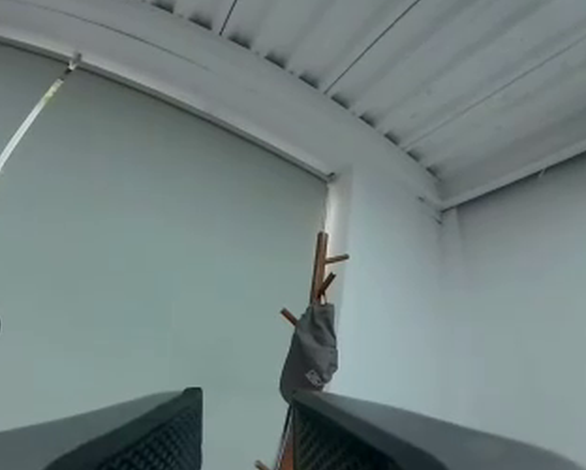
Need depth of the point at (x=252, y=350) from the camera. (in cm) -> 142
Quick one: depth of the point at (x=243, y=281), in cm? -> 152
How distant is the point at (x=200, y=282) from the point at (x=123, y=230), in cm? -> 47
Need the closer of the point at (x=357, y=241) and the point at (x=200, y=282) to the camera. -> point at (x=200, y=282)
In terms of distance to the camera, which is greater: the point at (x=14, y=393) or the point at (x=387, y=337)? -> point at (x=387, y=337)
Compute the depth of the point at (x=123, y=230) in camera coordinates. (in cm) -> 123
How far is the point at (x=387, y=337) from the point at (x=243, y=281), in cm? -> 94
